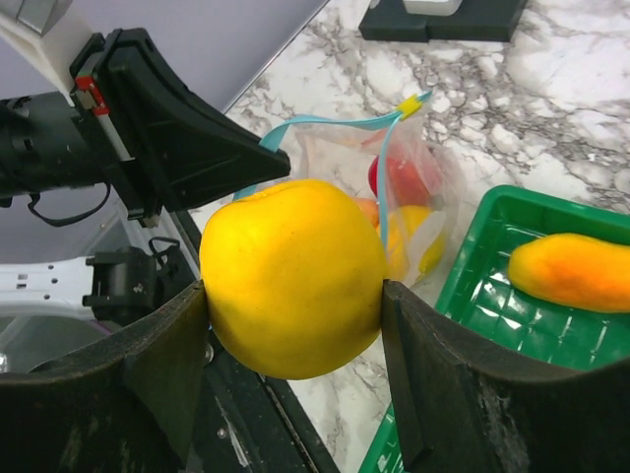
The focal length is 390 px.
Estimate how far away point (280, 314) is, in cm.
12.2
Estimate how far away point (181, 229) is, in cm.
61.3
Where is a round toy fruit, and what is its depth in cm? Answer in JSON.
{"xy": [291, 255], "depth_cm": 12.2}
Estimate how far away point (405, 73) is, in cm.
50.5
